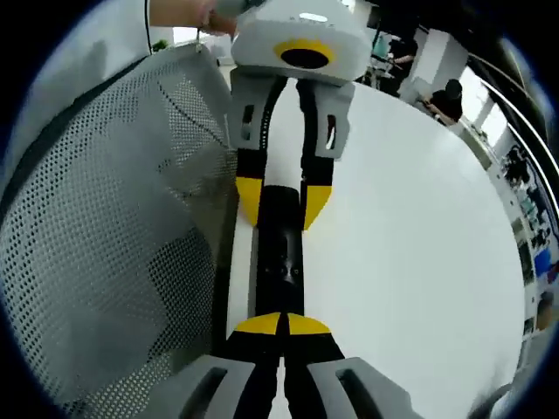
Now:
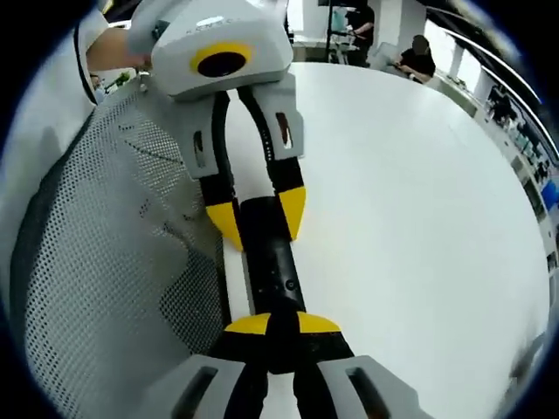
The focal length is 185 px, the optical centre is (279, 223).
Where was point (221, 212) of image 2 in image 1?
[248, 186]
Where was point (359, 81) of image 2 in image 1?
[388, 108]
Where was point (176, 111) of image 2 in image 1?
[237, 80]
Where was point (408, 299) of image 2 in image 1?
[394, 311]
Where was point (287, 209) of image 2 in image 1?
[309, 201]
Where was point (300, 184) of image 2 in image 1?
[329, 183]
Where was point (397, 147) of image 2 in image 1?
[410, 177]
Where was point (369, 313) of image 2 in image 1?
[360, 315]
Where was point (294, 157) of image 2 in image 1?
[331, 158]
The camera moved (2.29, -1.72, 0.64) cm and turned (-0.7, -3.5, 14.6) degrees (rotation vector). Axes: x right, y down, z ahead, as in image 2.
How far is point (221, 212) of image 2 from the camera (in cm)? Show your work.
Same point in image 1: (248, 186)
Lens distortion: small
With the camera's turn undone = (248, 186) rotated by (0.7, 3.5, -14.6) degrees = (251, 192)
Shift in x = 251 - 221 = 30 px
Pixels from centre = 251 - 279 = -28 px
Depth = (focal length · move right - pixels from centre · move ahead) / shift = (185 · 2.29 - (-28) · 0.64) / 30 = (423.65 - (-17.92)) / 30 = 441.57 / 30 = 14.7 cm
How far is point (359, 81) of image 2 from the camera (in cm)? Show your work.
Same point in image 1: (388, 108)
Lens distortion: too large to triangulate
Depth ≈ 38.1 cm
